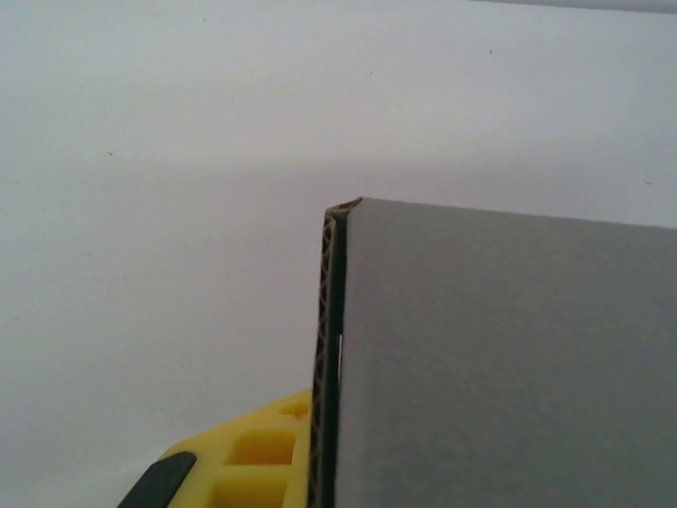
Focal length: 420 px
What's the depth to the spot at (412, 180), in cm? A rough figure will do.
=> 27 centimeters
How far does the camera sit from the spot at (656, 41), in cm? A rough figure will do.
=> 44 centimeters
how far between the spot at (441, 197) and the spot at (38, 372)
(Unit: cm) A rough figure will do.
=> 24 centimeters
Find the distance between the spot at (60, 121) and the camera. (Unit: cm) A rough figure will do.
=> 24 centimeters
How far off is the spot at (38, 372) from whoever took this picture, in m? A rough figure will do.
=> 0.18 meters
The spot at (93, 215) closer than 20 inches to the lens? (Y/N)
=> Y
